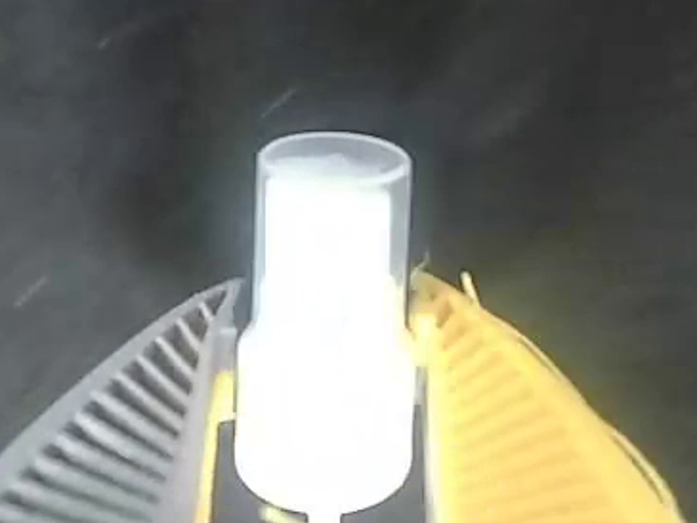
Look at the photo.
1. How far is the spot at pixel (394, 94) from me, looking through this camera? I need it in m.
about 0.116 m
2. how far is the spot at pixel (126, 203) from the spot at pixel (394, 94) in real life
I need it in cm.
about 4.0 cm
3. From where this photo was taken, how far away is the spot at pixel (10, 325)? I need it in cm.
about 13.2 cm
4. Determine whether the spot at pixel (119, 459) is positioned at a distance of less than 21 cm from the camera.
yes
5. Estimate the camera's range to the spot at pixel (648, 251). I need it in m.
about 0.128 m
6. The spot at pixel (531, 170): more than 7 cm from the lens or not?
yes
